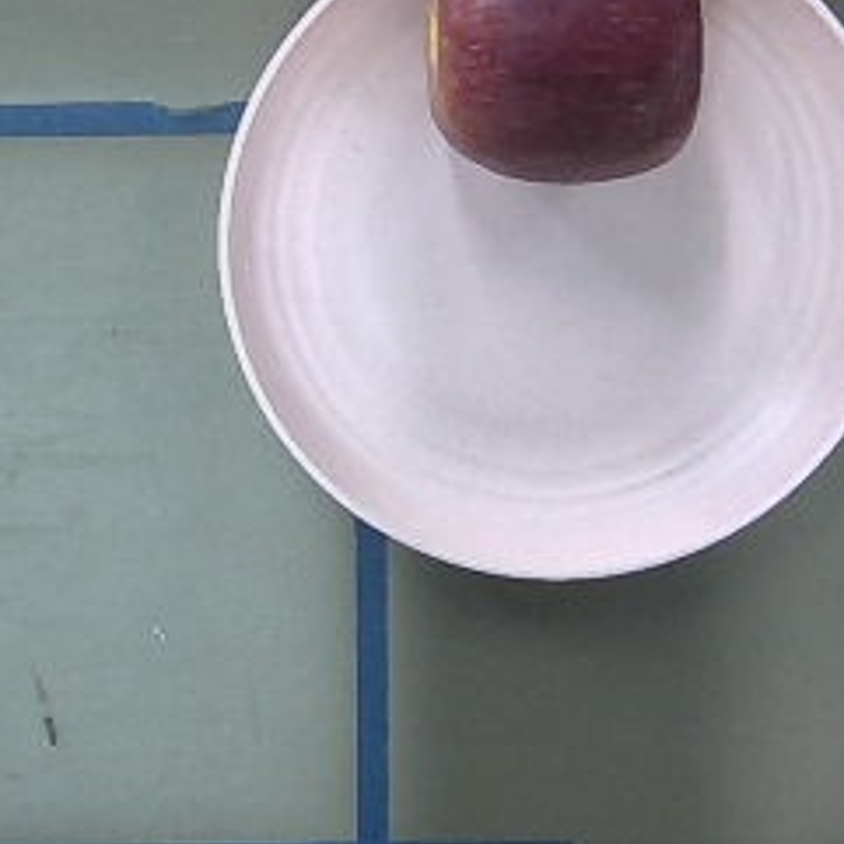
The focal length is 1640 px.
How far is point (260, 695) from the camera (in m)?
0.518
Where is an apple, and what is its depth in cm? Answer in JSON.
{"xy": [569, 26], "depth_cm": 40.6}
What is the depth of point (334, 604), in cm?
51.3
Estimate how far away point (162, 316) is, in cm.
49.9
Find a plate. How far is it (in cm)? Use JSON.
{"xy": [555, 383], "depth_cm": 49.5}
